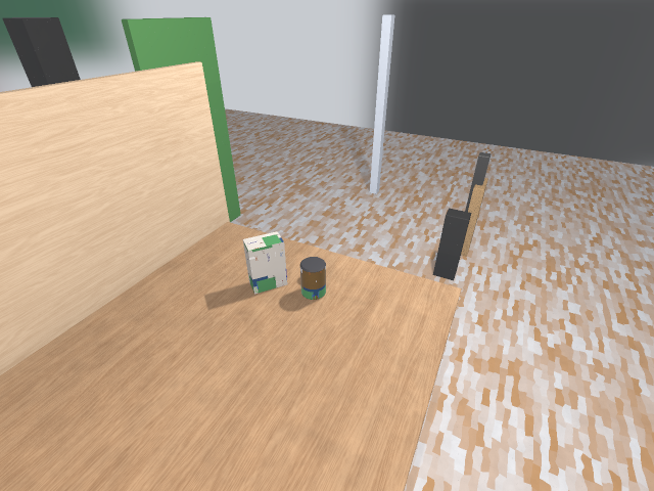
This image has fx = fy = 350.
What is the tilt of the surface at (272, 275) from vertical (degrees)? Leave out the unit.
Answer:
0
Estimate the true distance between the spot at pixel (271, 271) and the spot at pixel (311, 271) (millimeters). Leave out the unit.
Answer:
137
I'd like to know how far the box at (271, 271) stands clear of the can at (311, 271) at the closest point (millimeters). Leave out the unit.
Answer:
53
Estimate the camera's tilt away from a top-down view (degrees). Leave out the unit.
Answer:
56
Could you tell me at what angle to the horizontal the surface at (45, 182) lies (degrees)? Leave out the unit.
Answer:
90
